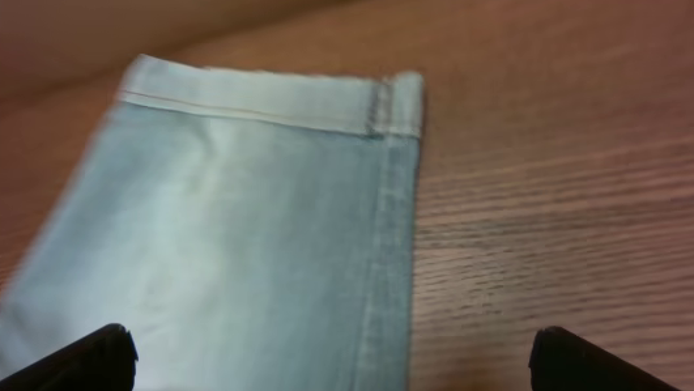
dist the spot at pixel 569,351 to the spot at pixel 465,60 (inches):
7.8
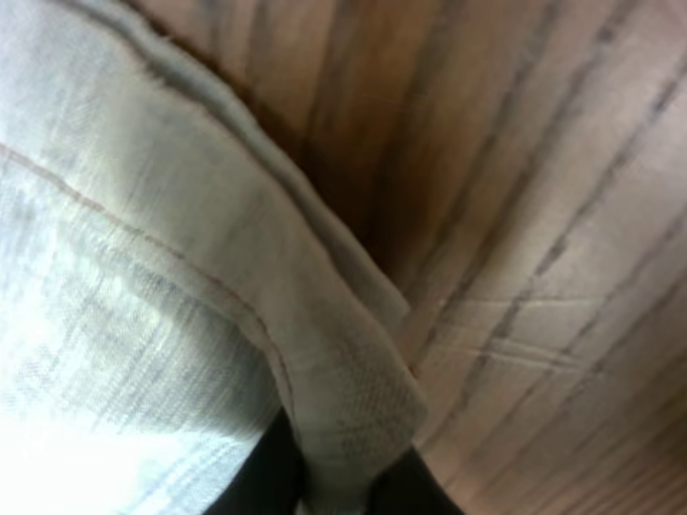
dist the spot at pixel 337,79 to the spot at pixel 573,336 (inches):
2.4
